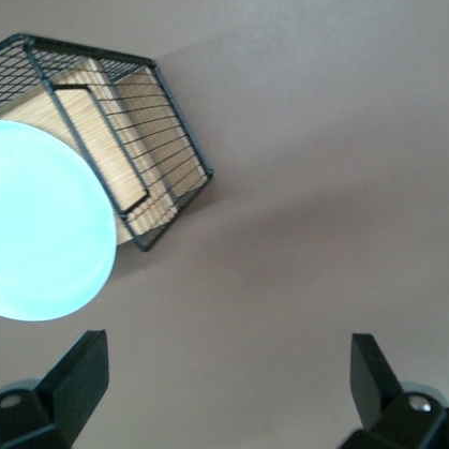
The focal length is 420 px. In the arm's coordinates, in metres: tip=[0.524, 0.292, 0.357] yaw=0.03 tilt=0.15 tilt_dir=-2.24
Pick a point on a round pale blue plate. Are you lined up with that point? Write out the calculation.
Round pale blue plate: at (16, 223)
Where the gripper would land: (277, 174)
Offset right in the picture: about -0.226 m
Offset up in the picture: about -0.012 m
Picture right, in the arm's axes = (cos(yaw), sin(yaw)) = (cos(0.03), sin(0.03)) = (1.000, 0.030)
Picture up, in the arm's axes = (-sin(yaw), cos(yaw)) = (-0.030, 1.000)
Move = offset right * picture right + offset up * picture up = -0.226 * (1.000, 0.030) + (-0.012) * (-0.030, 1.000) = (-0.226, -0.019) m
Target = tip + move = (0.524, 0.292) + (-0.226, -0.019) = (0.298, 0.273) m
Distance to move = sqrt((-0.226)^2 + (-0.019)^2) = 0.227 m
Lined up (within 0.02 m)? 0.227 >= 0.02, so no
